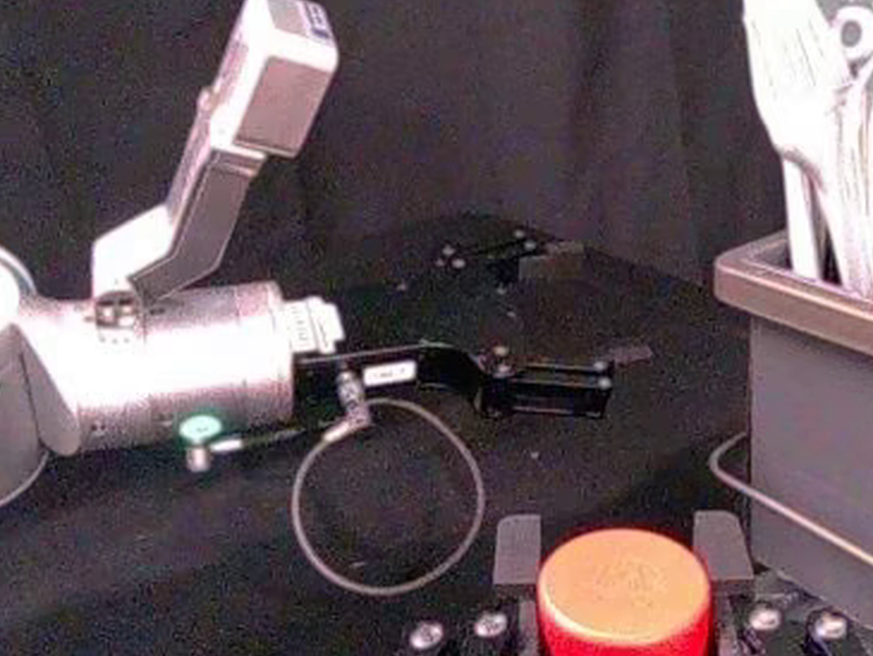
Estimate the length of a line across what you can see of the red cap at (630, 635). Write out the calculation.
Physical size ≈ 2.5 cm
Edge pixels: (539, 635), (711, 635)
Size in the image = 711 − 539 = 172 px
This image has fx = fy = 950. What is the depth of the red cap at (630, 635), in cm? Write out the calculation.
Distance = focal length × physical size ÷ size in the image = 950 × 2.5 ÷ 172 = 13.8 cm
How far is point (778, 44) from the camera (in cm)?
29.5
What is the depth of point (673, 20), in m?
0.92
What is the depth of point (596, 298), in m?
0.72
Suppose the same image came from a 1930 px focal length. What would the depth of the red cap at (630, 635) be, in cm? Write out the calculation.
Distance = focal length × physical size ÷ size in the image = 1930 × 2.5 ÷ 172 = 28.1 cm
